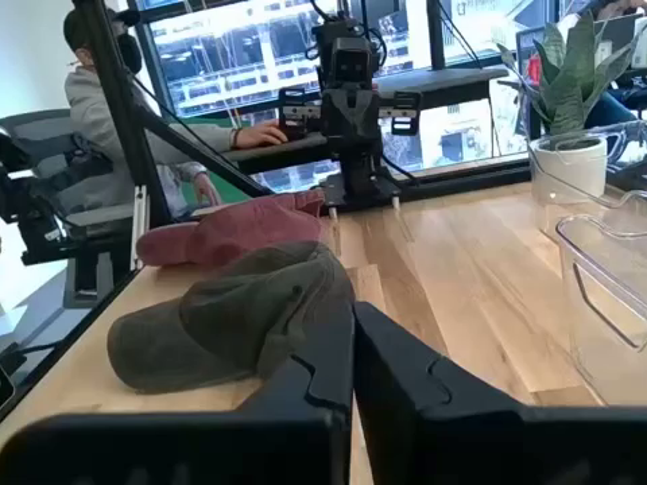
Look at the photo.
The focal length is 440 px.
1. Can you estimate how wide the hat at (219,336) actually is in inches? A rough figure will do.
4 inches
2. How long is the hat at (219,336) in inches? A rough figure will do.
9 inches
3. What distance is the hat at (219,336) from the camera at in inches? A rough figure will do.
15 inches
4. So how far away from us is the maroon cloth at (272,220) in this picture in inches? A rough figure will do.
22 inches
